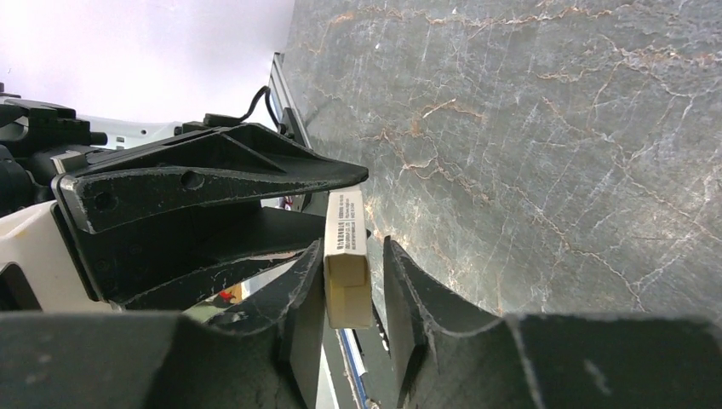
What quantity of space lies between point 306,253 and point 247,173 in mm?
62

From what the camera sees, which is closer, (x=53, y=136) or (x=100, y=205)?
(x=100, y=205)

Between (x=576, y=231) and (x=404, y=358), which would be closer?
(x=404, y=358)

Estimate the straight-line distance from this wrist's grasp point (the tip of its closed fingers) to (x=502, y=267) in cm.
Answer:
8.0

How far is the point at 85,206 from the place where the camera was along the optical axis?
137 mm

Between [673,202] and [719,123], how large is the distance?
26 millimetres

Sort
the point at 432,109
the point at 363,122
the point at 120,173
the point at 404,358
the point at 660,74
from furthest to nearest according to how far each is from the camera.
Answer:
the point at 363,122, the point at 432,109, the point at 120,173, the point at 660,74, the point at 404,358

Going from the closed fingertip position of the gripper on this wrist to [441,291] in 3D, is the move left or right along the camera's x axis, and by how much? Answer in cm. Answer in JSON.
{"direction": "right", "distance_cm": 2.2}

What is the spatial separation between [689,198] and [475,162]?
99 millimetres

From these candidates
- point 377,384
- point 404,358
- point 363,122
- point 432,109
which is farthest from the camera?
point 363,122

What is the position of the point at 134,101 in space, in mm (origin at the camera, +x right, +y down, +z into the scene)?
(-431, -200, 703)

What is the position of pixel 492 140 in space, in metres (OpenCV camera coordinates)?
(0.070, -0.034, 0.192)

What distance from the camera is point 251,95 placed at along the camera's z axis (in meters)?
0.771

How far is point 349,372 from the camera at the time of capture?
331 mm

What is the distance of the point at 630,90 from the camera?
0.131 metres

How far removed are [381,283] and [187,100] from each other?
2.080 feet

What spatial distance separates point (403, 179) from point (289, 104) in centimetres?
38.6

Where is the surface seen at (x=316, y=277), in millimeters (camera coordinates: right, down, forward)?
(-12, 20, 105)

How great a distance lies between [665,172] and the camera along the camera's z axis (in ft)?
0.396

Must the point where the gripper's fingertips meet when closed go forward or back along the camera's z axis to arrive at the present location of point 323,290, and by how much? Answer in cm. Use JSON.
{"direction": "back", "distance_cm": 3.1}

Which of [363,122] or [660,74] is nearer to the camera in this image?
[660,74]

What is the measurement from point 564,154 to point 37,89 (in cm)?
83.4

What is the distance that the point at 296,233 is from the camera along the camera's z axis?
0.642ft

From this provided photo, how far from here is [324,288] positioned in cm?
11.9

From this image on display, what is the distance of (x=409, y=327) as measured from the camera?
0.070 metres

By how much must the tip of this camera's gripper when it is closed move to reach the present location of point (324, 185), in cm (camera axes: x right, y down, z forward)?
(-1.4, -2.6, 2.1)

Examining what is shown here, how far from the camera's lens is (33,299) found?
145 mm
